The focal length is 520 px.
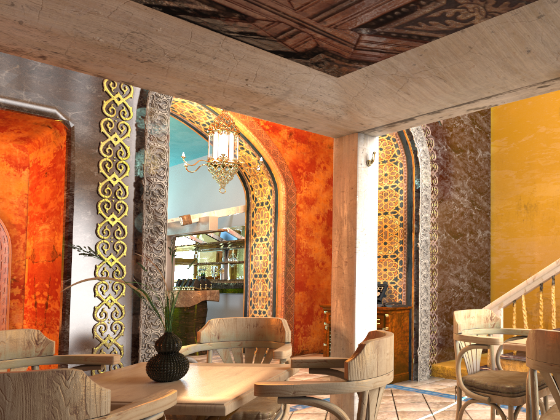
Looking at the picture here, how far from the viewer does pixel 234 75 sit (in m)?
2.87

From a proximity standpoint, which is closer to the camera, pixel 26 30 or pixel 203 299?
pixel 26 30

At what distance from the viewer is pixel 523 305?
6.19 m

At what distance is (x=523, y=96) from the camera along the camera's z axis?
279cm

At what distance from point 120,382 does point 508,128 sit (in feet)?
24.9

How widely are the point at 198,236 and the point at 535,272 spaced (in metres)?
8.21

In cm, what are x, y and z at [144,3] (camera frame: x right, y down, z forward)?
(-54, -82, 237)

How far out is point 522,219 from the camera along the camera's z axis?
7948mm

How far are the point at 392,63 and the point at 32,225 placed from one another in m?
3.98

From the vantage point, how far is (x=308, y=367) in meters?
2.82

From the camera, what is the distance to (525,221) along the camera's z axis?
7908 millimetres

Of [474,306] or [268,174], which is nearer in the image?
[474,306]

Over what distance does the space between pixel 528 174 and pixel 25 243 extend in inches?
284

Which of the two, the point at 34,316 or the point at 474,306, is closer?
the point at 34,316

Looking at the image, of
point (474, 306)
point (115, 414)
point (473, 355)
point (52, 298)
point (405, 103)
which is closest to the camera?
point (115, 414)

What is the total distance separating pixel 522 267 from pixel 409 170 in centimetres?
259

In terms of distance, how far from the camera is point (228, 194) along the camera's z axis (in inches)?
493

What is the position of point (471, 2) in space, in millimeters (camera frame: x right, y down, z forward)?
(758, -845, 2095)

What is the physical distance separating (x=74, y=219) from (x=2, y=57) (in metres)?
1.28

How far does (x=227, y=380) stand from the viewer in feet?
8.62

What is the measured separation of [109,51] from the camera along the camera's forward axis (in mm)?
2625

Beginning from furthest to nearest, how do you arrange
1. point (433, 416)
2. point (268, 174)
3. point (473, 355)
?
point (268, 174) > point (433, 416) > point (473, 355)

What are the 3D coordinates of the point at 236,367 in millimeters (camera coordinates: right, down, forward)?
(-227, 888, 3008)
